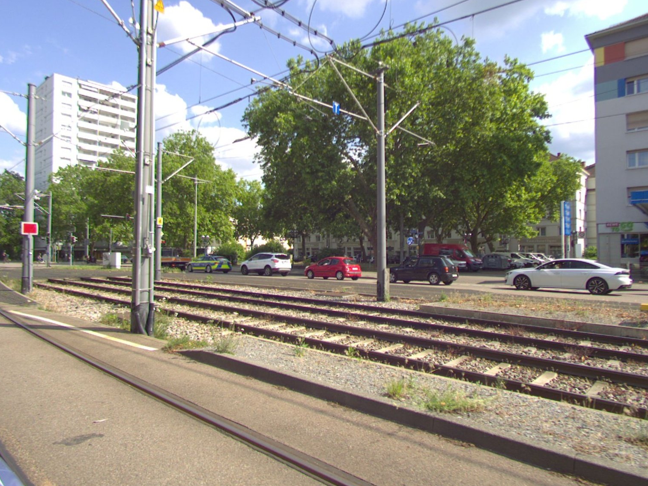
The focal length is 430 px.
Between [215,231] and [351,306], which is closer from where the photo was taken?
[351,306]

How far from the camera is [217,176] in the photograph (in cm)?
7698

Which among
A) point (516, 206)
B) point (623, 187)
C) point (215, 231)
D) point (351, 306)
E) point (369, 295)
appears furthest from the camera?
point (215, 231)

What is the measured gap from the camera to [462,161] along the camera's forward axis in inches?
1473

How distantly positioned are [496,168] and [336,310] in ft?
98.2

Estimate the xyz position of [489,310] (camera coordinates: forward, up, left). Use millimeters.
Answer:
(11177, -1708, -4307)

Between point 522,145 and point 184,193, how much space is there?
51340mm

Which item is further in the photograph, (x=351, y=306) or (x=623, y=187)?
(x=623, y=187)

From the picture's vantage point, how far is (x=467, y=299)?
46.3ft

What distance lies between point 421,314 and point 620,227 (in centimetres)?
3052

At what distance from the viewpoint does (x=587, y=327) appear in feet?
30.7

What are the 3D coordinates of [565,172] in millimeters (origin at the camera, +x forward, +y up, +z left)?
(56295, 9000, -31686)

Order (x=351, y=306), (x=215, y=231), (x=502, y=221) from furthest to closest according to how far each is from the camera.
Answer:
(x=215, y=231), (x=502, y=221), (x=351, y=306)

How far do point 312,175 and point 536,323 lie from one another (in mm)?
23524

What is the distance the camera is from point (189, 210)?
67.6 meters

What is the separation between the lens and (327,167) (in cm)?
3244

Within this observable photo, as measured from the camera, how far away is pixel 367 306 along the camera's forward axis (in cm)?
1351

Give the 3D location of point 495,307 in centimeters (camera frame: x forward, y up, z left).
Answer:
(1149, -167, -458)

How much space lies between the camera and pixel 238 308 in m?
12.8

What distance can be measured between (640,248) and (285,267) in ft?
88.6

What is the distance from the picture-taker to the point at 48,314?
10.2 metres

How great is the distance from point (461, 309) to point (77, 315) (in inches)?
396
